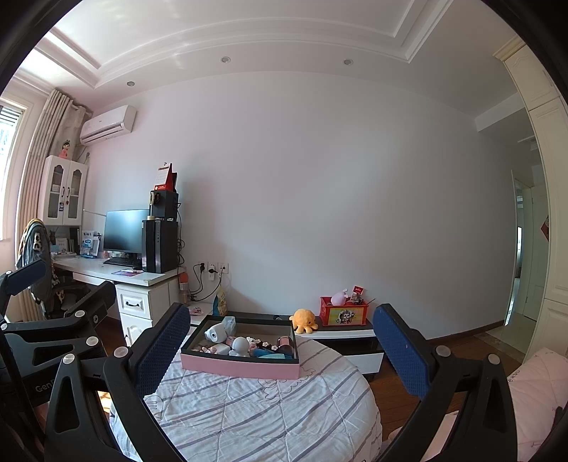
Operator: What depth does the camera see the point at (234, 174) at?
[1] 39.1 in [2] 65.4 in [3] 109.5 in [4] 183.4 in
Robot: 2
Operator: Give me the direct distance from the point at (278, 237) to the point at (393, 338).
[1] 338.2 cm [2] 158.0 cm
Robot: 2
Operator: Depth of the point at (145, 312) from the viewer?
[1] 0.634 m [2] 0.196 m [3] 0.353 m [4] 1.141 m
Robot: 4
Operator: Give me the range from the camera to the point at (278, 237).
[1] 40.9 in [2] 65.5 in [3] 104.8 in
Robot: 2
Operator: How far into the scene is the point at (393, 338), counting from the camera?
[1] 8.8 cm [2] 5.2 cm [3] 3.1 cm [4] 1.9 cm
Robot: 1
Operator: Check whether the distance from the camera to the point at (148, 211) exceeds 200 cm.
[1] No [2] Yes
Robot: 1
